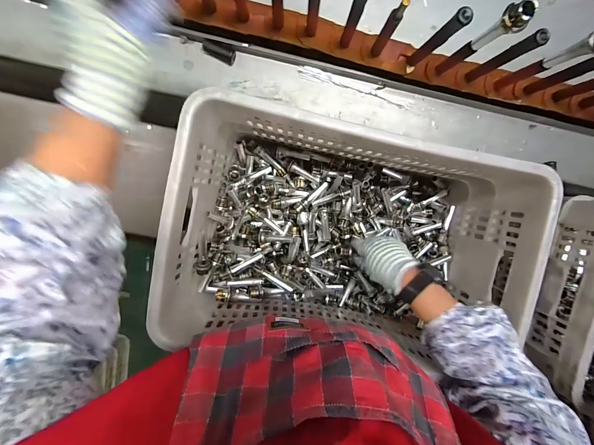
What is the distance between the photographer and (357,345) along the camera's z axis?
0.27m

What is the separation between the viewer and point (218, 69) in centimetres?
46.5

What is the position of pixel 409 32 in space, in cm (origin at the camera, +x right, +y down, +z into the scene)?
(18.8, -31.5, 46.3)

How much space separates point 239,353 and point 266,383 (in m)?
0.04

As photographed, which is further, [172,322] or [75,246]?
[172,322]

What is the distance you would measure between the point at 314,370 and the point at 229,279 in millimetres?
320

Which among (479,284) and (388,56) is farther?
(479,284)

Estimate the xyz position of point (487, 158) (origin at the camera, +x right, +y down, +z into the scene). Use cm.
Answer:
(26.3, -8.8, 38.1)

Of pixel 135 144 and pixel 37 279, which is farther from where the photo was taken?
pixel 135 144

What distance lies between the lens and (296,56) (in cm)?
47.4

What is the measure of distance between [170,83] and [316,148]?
0.26 m

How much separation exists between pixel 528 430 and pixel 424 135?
0.41m

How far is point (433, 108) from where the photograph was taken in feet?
1.55

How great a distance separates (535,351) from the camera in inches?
20.27

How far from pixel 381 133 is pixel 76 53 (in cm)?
32.1

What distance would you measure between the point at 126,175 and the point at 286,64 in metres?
0.45

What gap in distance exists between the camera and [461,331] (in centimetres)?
36.1

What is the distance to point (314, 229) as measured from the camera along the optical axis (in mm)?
603

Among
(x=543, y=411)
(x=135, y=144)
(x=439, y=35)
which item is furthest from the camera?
(x=135, y=144)

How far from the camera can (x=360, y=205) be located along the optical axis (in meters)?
0.59

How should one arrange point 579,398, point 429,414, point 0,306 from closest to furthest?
1. point 0,306
2. point 429,414
3. point 579,398

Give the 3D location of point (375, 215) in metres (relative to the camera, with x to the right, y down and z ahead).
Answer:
(0.170, -0.015, 0.607)

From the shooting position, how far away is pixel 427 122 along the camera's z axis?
1.561 ft
